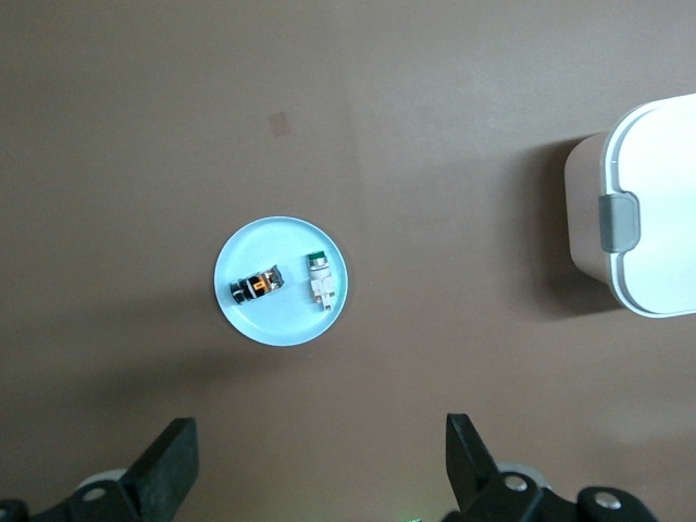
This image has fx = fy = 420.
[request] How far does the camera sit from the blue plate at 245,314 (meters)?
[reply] approximately 0.604 m
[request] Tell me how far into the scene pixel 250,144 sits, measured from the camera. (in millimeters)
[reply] approximately 570 mm
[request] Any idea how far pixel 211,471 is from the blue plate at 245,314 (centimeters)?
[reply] approximately 26.2 cm
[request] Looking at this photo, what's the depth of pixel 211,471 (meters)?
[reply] approximately 0.650 m
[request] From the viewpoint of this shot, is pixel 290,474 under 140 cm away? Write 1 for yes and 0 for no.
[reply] 1
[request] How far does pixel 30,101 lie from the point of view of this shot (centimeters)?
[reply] approximately 55.1 cm
